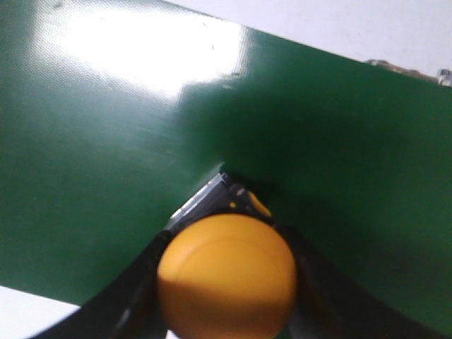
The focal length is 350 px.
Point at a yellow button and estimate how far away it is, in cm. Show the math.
Position in the image: (227, 282)
Opposite edges: (158, 276), (295, 276)
Size in pixels = 295 - 158 = 137 px
Physical size ≈ 3.5 cm
Depth = focal length × physical size / size in pixels = 350 × 3.5 / 137 = 8.9 cm
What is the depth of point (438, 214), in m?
0.164
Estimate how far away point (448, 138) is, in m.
0.159
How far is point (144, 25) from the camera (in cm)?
15.1
